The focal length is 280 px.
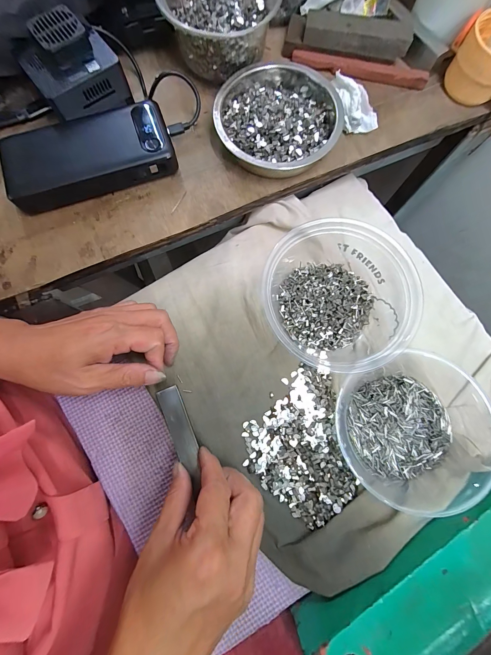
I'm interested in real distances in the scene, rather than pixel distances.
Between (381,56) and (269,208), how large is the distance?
20.3cm

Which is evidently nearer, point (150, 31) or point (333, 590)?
point (333, 590)

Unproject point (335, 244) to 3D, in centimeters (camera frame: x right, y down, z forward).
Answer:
(10.0, -9.2, 31.1)

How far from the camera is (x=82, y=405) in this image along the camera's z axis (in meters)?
0.265

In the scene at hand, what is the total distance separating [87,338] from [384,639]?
29.3 centimetres

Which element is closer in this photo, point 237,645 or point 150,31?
point 237,645

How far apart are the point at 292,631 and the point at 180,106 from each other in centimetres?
51.2

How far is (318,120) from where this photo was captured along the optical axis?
0.937 feet

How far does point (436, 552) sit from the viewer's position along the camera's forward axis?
0.204 meters

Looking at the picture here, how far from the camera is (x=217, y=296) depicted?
0.941 ft

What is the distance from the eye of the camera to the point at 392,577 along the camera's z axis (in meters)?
0.206

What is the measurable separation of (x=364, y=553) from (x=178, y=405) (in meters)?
0.186

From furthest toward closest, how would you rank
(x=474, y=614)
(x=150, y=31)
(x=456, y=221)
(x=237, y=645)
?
1. (x=456, y=221)
2. (x=150, y=31)
3. (x=237, y=645)
4. (x=474, y=614)

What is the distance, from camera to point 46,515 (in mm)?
216

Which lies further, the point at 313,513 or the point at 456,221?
the point at 456,221

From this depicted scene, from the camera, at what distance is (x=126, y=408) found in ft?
0.872

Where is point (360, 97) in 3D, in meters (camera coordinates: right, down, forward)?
(0.115, -0.232, 0.284)

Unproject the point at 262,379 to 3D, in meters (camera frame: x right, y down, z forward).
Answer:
(0.016, 0.050, 0.270)

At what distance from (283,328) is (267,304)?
0.029 m

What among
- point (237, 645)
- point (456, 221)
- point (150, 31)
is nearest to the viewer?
point (237, 645)

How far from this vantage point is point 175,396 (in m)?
0.239

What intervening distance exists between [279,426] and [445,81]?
413mm

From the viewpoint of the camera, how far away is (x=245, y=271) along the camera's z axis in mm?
296
